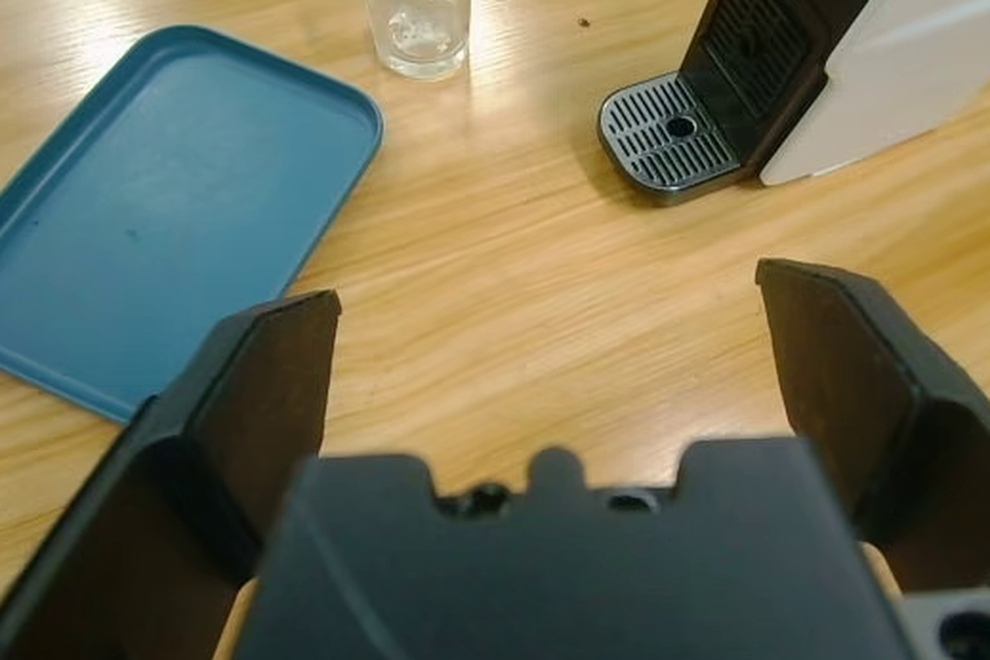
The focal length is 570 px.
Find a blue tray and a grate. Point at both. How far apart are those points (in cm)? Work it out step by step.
Blue tray: pixel (180, 197), depth ≈ 33.7 cm
Grate: pixel (660, 136), depth ≈ 36.4 cm
Gap in the image plane ≈ 29.5 cm
Depth gap = 36.4 − 33.7 = 2.7 cm
Straight-line distance = √(gap in the image plane² + depth gap²) = √(29.5² + 2.7²) = 29.6 cm
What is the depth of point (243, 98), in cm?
36.5
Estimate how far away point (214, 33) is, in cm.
36.8
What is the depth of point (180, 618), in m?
0.074
